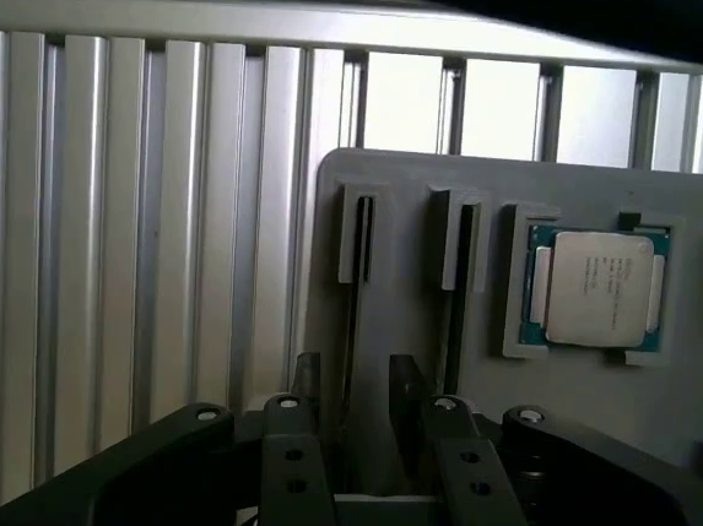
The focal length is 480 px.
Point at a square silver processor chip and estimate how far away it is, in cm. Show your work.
Location: (603, 271)
Edge pixels: (594, 346), (604, 233)
Apparent span = sqrt((604 - 594)**2 + (346 - 233)**2) = 113 px
True span ~ 4.3 cm
Distance from the camera = focal length * true span / apparent span = 480 * 4.3 / 113 = 18.3 cm
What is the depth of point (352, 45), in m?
0.194
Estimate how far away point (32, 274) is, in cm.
19.4
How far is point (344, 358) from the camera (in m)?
0.193
